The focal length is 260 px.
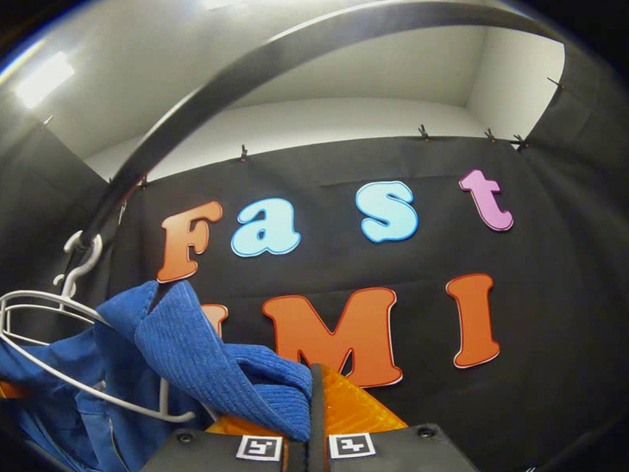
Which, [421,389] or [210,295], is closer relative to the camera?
[421,389]

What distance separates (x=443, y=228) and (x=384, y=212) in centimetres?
20.9

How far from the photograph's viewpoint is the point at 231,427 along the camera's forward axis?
70 mm

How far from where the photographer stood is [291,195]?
3.010ft

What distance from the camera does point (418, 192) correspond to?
84.2cm

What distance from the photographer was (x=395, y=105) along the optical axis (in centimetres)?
168.8

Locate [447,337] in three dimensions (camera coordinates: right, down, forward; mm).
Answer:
(385, 316, 592)

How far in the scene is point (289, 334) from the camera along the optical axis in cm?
66.7

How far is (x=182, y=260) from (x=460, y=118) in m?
2.430

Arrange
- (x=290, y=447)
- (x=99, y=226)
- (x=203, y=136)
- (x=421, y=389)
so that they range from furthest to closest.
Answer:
(x=203, y=136) > (x=421, y=389) > (x=99, y=226) > (x=290, y=447)

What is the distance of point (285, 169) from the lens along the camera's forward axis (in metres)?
1.003

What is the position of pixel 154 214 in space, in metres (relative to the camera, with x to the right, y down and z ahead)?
(-0.727, -0.126, 0.990)

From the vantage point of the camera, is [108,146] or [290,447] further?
[108,146]

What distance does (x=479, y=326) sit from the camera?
0.586 metres

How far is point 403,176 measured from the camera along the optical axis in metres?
0.893

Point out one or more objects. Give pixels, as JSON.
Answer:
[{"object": "hanger", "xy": [46, 368]}, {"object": "garment", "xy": [220, 360]}, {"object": "rail", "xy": [267, 53]}]

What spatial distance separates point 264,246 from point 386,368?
0.572 meters

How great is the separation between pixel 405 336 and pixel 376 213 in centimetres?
44.2
